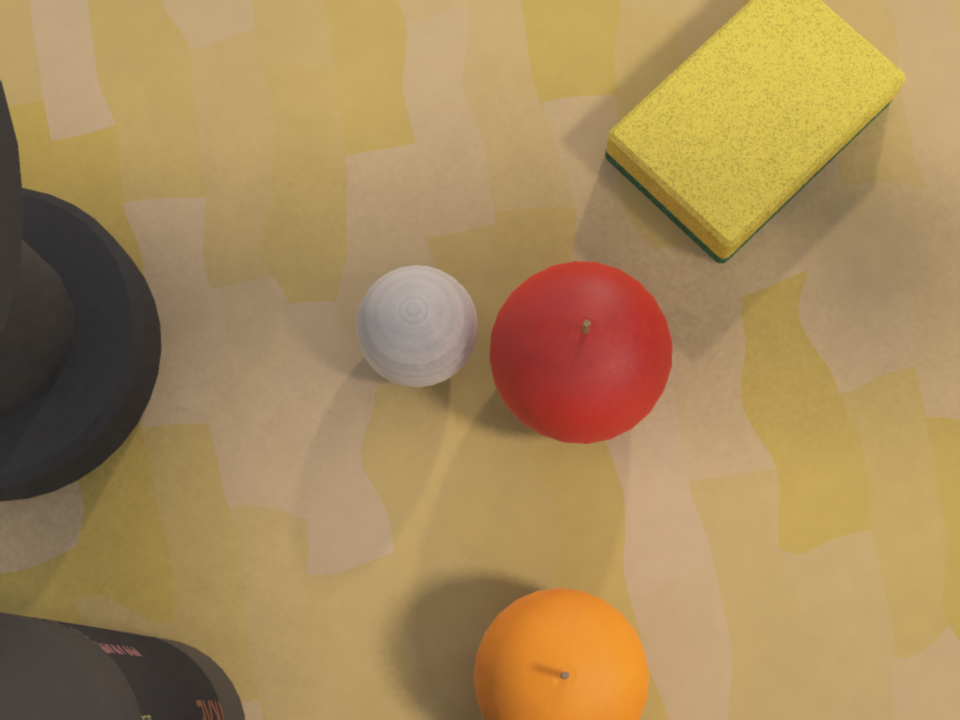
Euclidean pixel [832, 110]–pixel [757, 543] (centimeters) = 17.8
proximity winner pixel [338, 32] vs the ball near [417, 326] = ball near [417, 326]
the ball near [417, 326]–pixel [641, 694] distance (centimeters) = 15.6
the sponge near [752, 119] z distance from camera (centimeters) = 54.5
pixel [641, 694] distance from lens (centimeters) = 47.4
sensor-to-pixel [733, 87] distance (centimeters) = 54.9
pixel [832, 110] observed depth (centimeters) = 54.6
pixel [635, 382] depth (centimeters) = 48.8
